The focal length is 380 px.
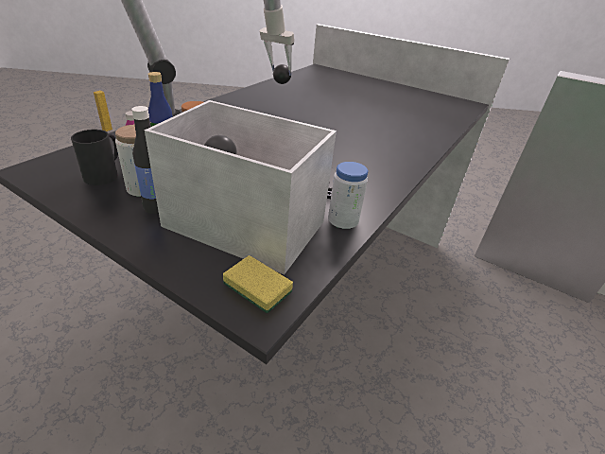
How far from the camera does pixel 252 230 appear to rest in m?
0.71

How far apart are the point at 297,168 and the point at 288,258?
189 millimetres

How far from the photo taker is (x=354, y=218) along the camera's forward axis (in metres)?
0.85

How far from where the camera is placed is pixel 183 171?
0.70 meters

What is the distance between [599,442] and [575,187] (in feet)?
3.19

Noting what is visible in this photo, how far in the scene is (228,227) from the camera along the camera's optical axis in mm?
732

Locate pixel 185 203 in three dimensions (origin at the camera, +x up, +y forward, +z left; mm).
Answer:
(46, 749, 231)

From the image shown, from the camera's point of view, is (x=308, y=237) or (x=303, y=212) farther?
(x=308, y=237)

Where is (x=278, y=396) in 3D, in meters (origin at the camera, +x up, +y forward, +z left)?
(-0.603, 1.366, 0.087)

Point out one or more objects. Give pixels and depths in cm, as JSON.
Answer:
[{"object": "sponge", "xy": [257, 283], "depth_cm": 67.5}, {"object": "jar", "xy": [348, 195], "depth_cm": 81.0}, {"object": "ball", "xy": [282, 74], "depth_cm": 135.0}, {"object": "mug", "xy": [95, 156], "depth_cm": 89.1}]

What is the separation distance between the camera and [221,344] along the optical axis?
1517 millimetres

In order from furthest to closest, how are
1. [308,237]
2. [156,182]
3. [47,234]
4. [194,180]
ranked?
[47,234] > [308,237] > [156,182] > [194,180]

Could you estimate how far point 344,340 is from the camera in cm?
158.5

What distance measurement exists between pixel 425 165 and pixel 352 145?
234 millimetres

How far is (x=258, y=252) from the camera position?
732 millimetres

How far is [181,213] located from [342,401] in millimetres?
968

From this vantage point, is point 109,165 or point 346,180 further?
point 109,165

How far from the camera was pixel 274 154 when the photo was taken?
836mm
